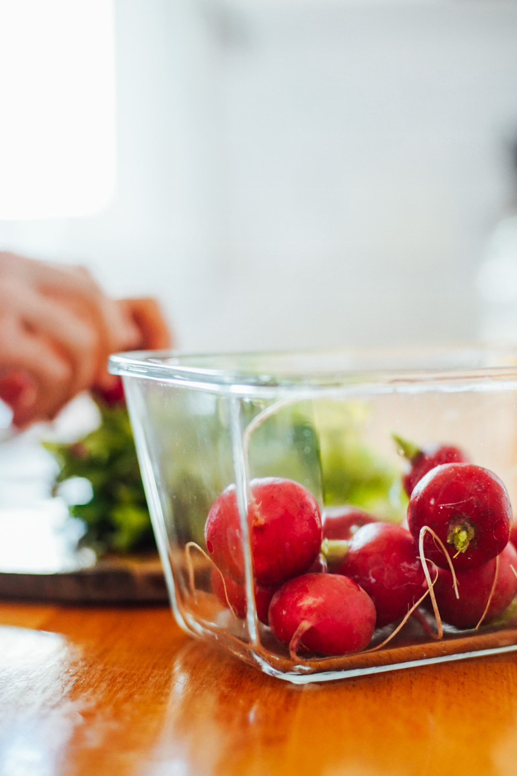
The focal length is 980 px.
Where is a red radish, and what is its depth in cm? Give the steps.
Pixel: (268, 531)
Edges: (206, 544), (319, 519)
Apparent size = sqrt((319 - 206)^2 + (544 - 519)^2) = 116 px
True size: about 3.2 cm
Distance = focal length * true size / apparent size = 980 * 3.2 / 116 = 27.0 cm
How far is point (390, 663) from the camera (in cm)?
28.1
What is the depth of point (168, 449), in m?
0.303
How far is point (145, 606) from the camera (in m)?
0.352
